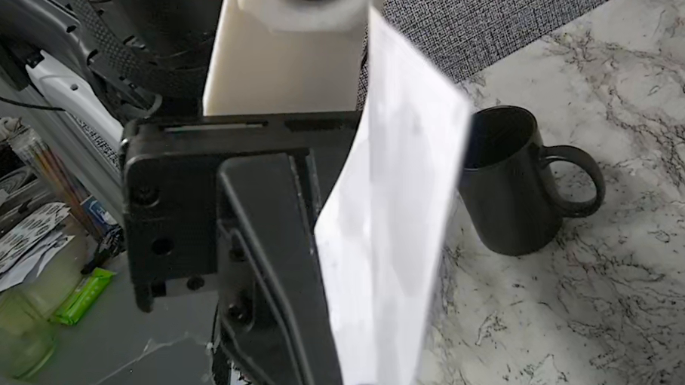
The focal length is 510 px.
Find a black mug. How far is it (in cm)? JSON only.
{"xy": [516, 206], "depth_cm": 43.5}
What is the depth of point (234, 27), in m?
0.138
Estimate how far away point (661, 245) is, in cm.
40.7
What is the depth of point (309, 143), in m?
0.156
